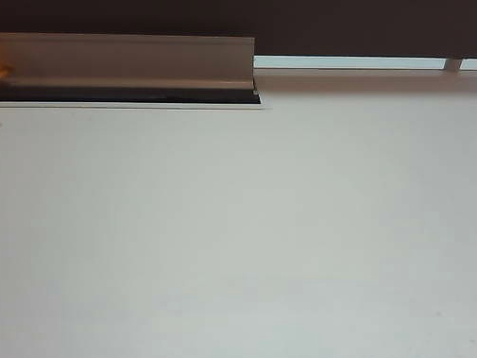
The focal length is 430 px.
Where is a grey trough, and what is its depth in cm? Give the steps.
Pixel: (119, 60)
Edge pixels: (11, 67), (252, 69)
Span in pixels = √((252 − 11)² + (69 − 67)²) = 241 px
Actual span ≈ 32.7 cm
Distance = focal length × actual span / span in pixels = 430 × 32.7 / 241 = 58.3 cm
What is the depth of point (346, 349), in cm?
24.7
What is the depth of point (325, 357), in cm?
24.1
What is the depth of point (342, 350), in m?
0.24
